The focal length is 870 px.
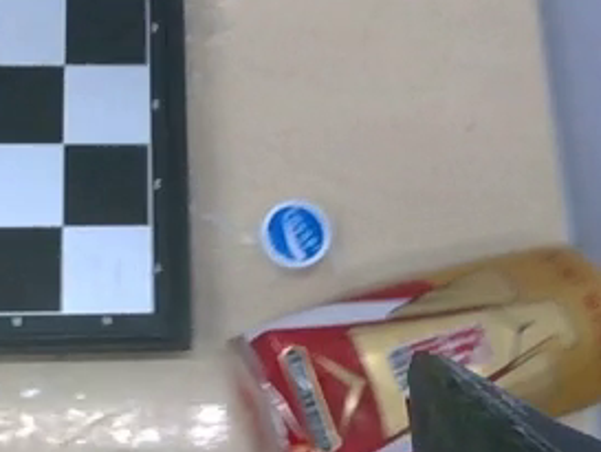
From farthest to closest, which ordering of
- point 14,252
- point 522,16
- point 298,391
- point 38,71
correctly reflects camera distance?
1. point 522,16
2. point 38,71
3. point 14,252
4. point 298,391

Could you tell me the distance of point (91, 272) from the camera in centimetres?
33.8

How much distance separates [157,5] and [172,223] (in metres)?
0.098

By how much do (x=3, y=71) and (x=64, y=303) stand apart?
4.04 inches

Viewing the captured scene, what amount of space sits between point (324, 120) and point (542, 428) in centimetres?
29.6

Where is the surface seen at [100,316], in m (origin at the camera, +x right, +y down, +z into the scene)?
(-0.079, 0.035, 0.334)

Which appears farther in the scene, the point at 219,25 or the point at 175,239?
the point at 219,25

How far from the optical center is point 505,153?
1.333 feet

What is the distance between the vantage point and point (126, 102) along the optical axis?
36.0 cm

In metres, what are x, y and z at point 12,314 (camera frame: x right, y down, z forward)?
(-0.113, 0.034, 0.328)

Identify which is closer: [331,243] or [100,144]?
[100,144]

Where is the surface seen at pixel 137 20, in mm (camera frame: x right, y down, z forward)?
(-70, -88, 371)

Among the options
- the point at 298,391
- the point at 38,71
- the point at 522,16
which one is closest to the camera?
the point at 298,391

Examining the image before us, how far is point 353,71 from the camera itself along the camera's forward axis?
0.405 metres

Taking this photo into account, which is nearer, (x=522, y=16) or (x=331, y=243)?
(x=331, y=243)

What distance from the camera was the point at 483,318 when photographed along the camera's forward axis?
1.044 feet

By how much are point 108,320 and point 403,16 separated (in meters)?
0.199

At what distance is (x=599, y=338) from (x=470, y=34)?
0.536ft

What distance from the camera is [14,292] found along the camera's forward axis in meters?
0.330

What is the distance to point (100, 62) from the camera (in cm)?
36.3

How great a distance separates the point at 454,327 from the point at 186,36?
167 mm

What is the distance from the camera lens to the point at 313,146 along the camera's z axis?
15.39 inches

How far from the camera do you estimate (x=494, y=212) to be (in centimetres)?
39.7
